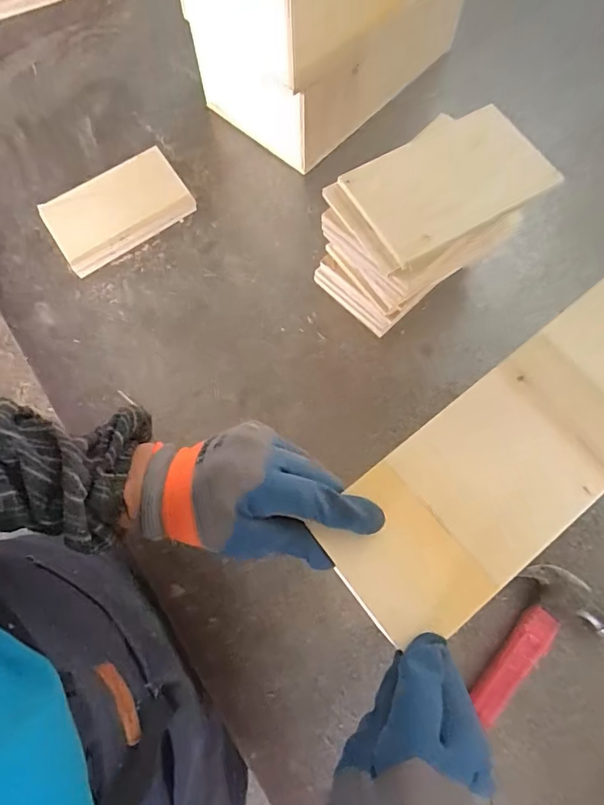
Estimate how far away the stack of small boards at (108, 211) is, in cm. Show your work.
Opposite edges: (56, 245), (178, 175)
True size ≈ 19.2 cm
Size in pixels = √((178 - 56)² + (245 - 175)²) = 141 px
Focal length ≈ 470 px
Depth = focal length · true size / size in pixels = 470 · 19.2 / 141 = 64.0 cm
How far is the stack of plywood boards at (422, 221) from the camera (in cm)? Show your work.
Opposite edges: (321, 289), (521, 133)
True size ≈ 29.0 cm
Size in pixels = √((521 - 321)² + (289 - 133)²) = 254 px
Depth = focal length · true size / size in pixels = 470 · 29.0 / 254 = 53.7 cm
